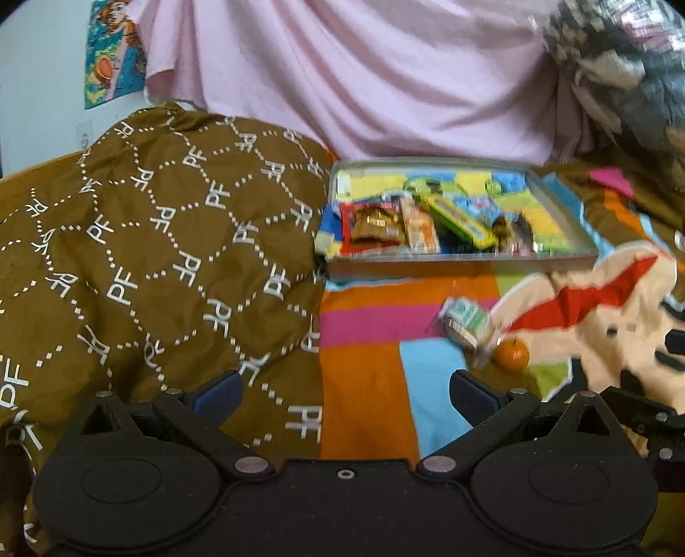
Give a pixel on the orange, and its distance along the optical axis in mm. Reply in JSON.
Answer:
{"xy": [512, 354], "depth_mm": 265}

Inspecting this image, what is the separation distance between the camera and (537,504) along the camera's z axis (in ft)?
0.134

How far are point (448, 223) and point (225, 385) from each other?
0.310 meters

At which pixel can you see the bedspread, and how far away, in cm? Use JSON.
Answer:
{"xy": [364, 377], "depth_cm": 26.4}

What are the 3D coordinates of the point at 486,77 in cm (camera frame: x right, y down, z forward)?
(28.5, -44.1, 49.1)

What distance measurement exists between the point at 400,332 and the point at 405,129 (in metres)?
0.395

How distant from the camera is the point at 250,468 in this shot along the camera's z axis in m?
0.057

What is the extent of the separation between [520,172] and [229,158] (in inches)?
19.02

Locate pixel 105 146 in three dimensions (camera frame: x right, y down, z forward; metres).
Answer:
(-0.319, -0.198, 0.301)

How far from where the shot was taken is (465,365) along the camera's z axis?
0.280 meters

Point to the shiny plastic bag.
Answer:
[617, 56]

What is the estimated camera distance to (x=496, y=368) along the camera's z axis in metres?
0.273

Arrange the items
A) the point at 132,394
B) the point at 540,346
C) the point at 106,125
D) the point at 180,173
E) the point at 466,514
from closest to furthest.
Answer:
the point at 466,514 < the point at 132,394 < the point at 540,346 < the point at 180,173 < the point at 106,125

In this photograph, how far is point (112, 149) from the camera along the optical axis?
0.301 meters

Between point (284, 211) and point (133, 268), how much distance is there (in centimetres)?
17.3

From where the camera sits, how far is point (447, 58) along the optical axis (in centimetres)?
48.2

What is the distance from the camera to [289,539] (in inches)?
1.54

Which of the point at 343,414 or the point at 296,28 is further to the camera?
the point at 296,28

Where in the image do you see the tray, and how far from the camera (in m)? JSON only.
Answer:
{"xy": [463, 262], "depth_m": 0.328}

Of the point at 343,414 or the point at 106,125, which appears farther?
the point at 106,125

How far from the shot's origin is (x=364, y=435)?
0.213 m
